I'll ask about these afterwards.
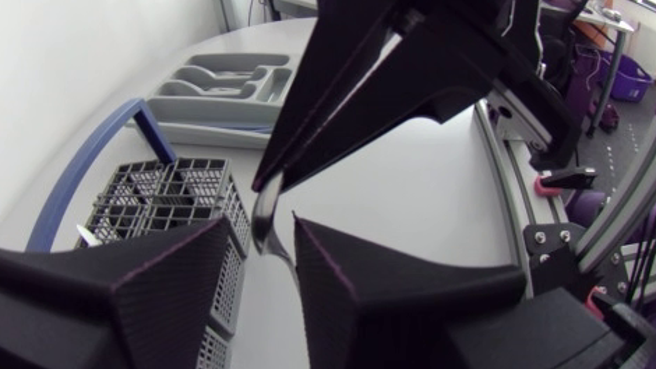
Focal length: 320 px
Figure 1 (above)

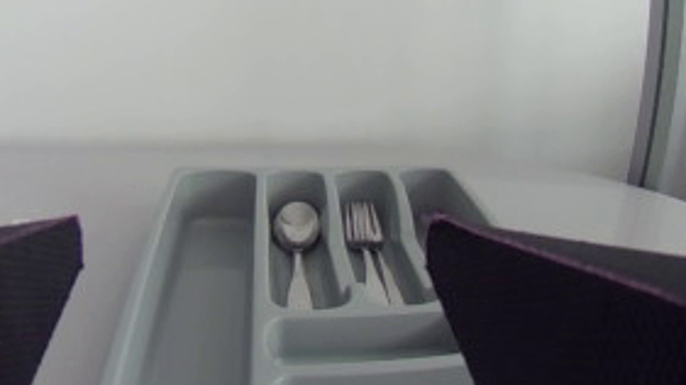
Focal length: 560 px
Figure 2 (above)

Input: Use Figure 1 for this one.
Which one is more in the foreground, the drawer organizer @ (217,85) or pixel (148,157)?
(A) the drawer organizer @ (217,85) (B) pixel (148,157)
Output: B
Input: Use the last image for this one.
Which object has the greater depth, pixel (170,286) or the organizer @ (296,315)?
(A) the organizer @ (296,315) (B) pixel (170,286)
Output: B
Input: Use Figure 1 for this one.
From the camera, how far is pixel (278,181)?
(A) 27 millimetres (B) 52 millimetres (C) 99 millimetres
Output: C
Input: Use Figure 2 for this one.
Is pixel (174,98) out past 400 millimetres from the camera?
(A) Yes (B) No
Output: A
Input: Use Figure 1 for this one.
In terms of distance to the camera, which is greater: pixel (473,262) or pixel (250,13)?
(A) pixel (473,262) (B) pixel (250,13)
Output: B
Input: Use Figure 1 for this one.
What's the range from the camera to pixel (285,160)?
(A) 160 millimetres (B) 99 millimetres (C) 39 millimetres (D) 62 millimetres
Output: B
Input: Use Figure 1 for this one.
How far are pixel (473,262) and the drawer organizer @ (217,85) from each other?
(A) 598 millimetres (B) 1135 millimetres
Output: A
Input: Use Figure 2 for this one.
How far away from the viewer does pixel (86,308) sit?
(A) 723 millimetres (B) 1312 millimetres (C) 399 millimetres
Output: C
